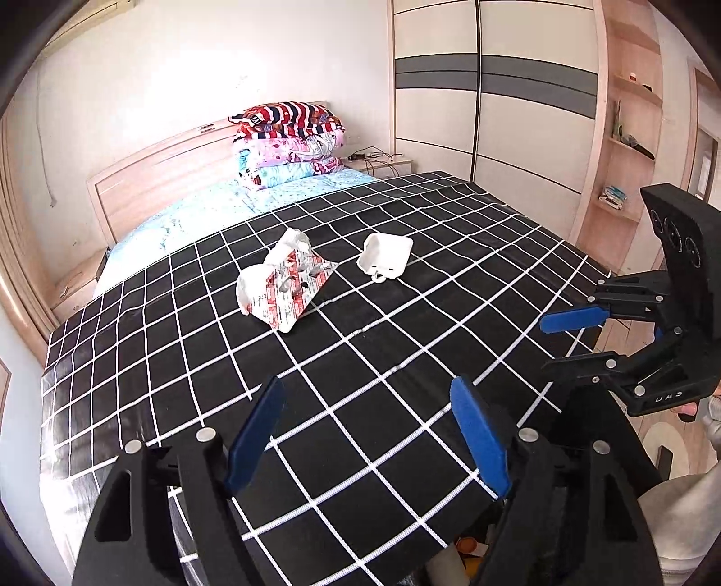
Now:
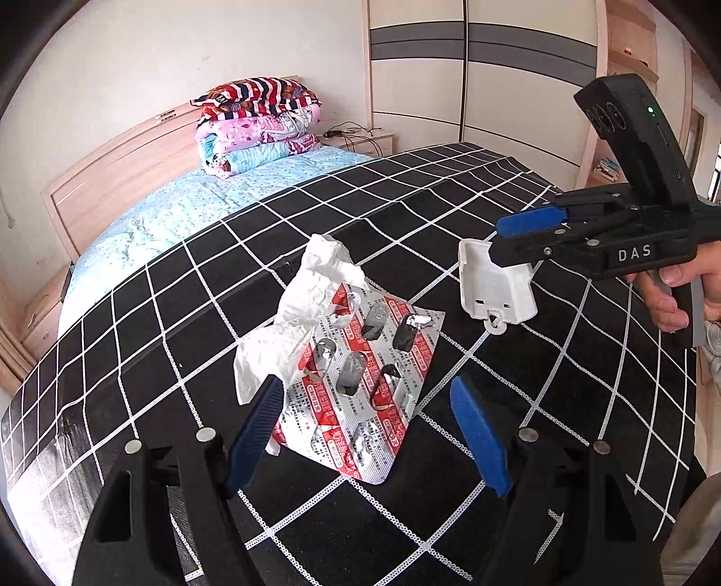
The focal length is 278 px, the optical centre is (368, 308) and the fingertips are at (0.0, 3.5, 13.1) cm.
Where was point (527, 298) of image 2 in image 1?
[402, 264]
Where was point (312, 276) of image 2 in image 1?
[283, 245]
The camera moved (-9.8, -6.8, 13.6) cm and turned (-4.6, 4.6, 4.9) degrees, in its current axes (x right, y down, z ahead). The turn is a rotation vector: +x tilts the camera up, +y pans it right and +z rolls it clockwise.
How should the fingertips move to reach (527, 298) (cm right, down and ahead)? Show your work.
Same point in image 1: (402, 264)
Lens distortion: too large to triangulate
Depth by eye ≈ 16.4 cm
Right of the camera ≈ 10.7 cm
Down from the camera ≈ -0.6 cm
From the fingertips = (right, down, depth) − fingertips = (10.7, -0.6, 16.4) − (0.0, 3.5, 13.1) = (10.7, -4.1, 3.3) cm
If I closed now, would that point be between the fingertips? no
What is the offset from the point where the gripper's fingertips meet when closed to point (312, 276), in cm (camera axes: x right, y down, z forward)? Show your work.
Same point in image 1: (283, 245)
Lens distortion: too large to triangulate
Depth by eye ≈ 15.5 cm
Right of the camera = (x − centre x) × depth / focal length = (312 − 368) × 15.5 / 278 = -3.1 cm
Down from the camera = (y − centre y) × depth / focal length = (276 − 308) × 15.5 / 278 = -1.8 cm
From the fingertips = (right, down, depth) − fingertips = (-3.1, -1.8, 15.5) − (0.0, 3.5, 13.1) = (-3.1, -5.3, 2.4) cm
If I closed now, would that point be between the fingertips? no
